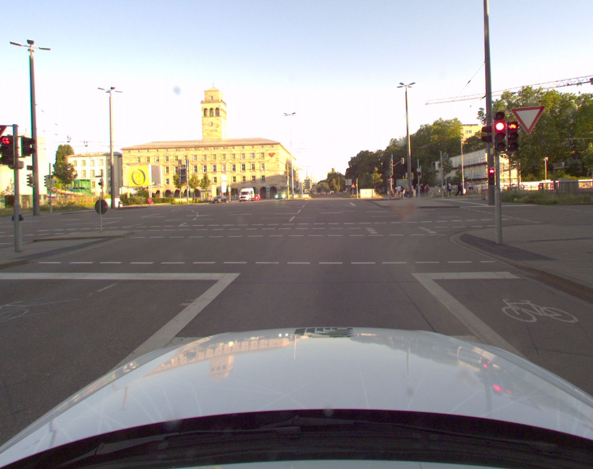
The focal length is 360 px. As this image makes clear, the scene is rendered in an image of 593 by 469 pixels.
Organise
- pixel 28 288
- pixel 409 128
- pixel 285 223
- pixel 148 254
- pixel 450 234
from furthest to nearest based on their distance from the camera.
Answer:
1. pixel 409 128
2. pixel 285 223
3. pixel 450 234
4. pixel 148 254
5. pixel 28 288

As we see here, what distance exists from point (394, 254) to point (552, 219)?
11096mm

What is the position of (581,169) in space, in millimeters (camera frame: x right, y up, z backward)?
(62615, 13958, -73486)

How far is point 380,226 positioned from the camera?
575 inches

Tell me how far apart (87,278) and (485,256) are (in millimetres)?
8239

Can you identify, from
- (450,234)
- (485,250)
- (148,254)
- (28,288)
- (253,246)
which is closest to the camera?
(28,288)

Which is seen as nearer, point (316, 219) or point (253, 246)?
point (253, 246)

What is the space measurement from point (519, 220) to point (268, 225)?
11.0 meters

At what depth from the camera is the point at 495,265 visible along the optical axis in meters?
7.19

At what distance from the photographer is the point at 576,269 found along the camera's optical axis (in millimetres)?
6101

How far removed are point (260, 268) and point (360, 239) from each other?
15.6ft

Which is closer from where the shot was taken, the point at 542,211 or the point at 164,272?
the point at 164,272

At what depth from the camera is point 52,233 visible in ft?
53.5

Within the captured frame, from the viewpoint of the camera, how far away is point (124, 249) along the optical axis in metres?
10.2

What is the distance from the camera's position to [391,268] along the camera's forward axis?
7.19 metres

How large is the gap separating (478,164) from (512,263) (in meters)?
67.7

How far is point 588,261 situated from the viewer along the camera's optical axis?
22.9ft

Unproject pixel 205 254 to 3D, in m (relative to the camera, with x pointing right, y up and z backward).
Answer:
(-2.23, -0.46, -9.16)

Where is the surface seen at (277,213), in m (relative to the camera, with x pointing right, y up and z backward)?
(-1.21, 1.41, -23.43)

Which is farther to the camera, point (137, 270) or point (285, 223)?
point (285, 223)

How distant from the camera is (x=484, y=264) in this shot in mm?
7254

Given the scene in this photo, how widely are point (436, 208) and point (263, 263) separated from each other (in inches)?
698

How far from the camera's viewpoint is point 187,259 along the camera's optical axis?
28.3 ft
